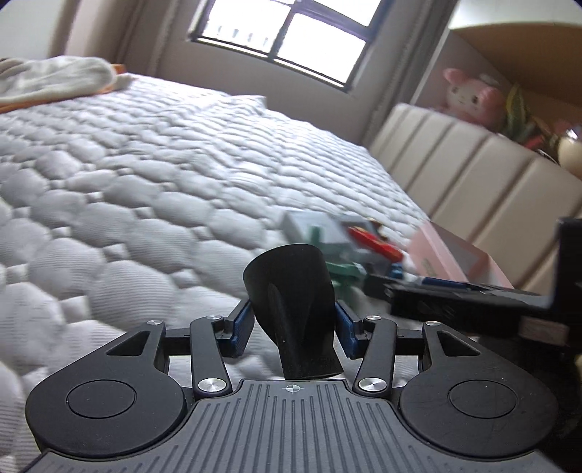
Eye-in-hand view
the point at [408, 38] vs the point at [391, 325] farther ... the point at [408, 38]
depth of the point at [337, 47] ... 1.75 metres
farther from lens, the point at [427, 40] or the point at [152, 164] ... the point at [427, 40]
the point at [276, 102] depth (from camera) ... 1.95 metres
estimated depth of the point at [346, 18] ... 1.59 metres
